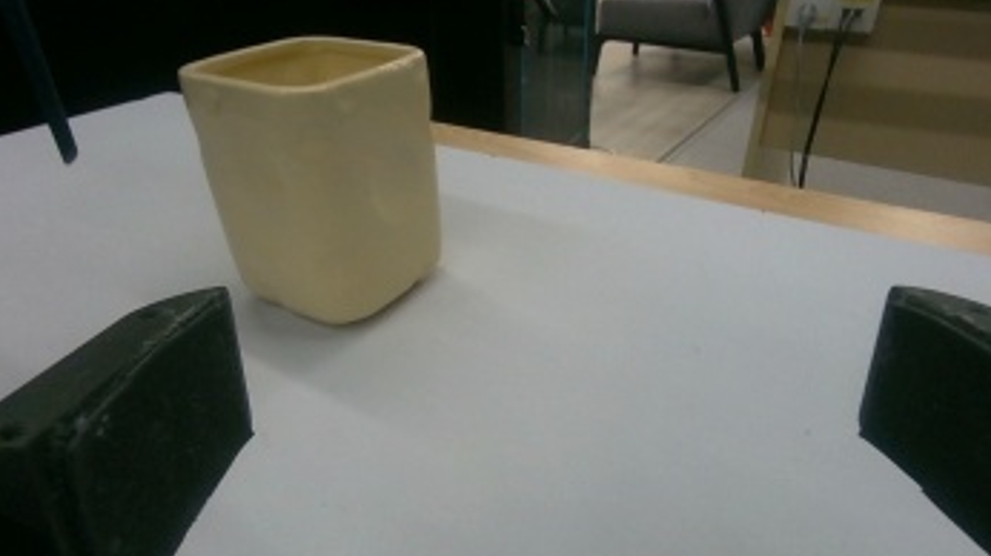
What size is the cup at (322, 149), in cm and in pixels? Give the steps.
True span: about 14.0 cm
Opposite edges: (295, 39), (364, 317)
Span in pixels = sqrt((364 - 295)^2 + (317 - 39)^2) = 286 px
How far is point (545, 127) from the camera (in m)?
1.934
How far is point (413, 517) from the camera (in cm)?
20.5
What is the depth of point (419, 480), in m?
0.219
